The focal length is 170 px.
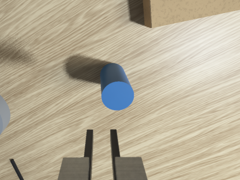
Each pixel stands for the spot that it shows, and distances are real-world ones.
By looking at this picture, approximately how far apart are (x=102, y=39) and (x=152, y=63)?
7.9cm

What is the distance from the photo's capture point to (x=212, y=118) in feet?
0.989

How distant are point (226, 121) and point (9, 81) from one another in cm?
35.4

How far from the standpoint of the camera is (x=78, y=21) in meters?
0.205

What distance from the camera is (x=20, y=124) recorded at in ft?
0.849

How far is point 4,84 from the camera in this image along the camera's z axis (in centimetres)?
22.6

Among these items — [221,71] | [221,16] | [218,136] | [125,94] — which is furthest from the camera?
[218,136]

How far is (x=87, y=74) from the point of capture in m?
0.237

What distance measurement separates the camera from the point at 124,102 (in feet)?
0.615

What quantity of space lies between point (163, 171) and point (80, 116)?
20.6 centimetres

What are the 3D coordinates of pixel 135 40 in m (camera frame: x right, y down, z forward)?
(0.019, -0.066, 0.226)

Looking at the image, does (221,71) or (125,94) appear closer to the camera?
(125,94)

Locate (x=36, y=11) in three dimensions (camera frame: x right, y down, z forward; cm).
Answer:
(-10.3, -9.6, 19.3)

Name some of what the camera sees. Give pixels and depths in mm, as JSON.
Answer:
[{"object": "cylinder", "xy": [115, 87], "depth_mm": 178}]

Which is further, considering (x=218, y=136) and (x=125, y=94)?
(x=218, y=136)

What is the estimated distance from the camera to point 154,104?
0.901ft

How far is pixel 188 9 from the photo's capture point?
0.626 feet

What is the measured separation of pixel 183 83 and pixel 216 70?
49mm
